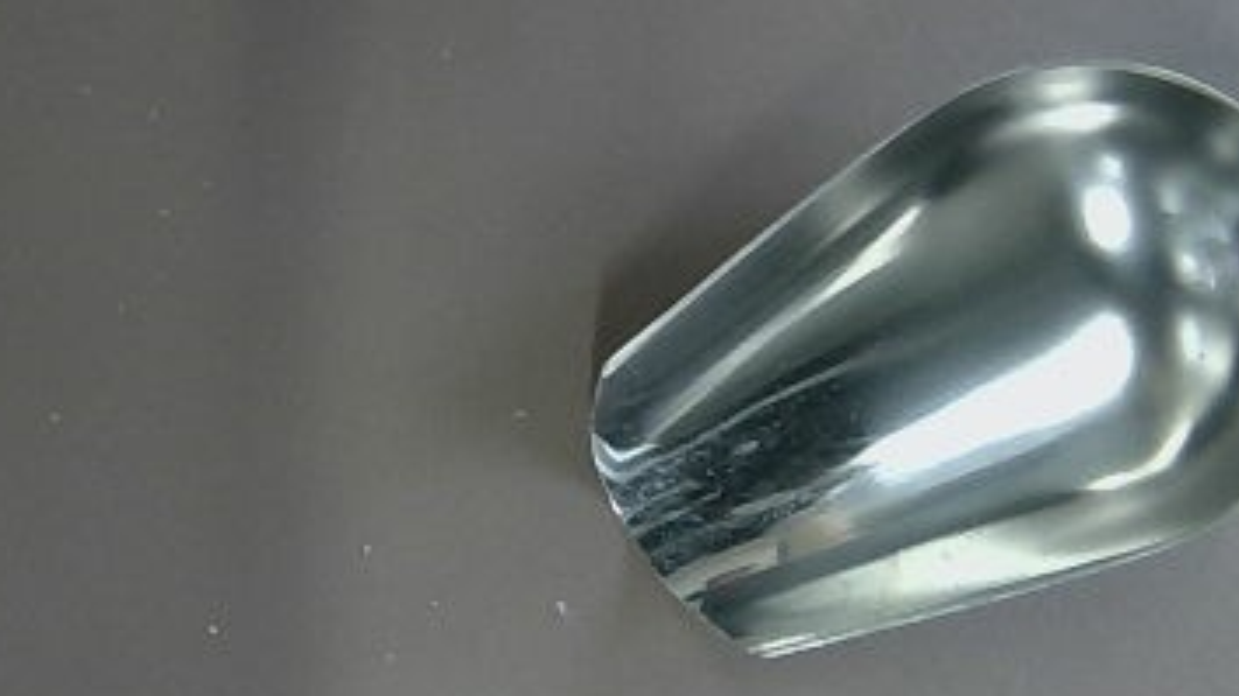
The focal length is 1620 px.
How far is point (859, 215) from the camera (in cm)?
31.8
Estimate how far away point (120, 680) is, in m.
0.348
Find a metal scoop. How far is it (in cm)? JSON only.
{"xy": [1037, 341], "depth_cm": 32.4}
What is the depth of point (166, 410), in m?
0.344
